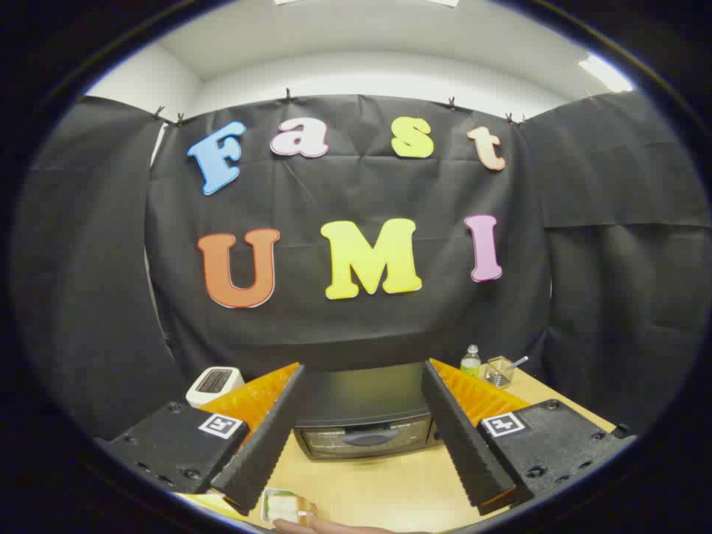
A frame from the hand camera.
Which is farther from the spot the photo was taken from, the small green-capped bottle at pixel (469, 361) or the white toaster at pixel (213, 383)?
It would be the small green-capped bottle.
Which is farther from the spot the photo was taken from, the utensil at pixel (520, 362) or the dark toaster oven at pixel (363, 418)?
It would be the utensil.
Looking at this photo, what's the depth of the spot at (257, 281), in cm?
77.4 centimeters from the camera.
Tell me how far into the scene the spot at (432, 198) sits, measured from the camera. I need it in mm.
The camera is 898 millimeters from the spot at (432, 198).
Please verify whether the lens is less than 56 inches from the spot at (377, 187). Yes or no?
yes
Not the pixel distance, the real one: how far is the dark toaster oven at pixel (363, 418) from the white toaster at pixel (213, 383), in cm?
Around 42.2 centimeters, point to point.
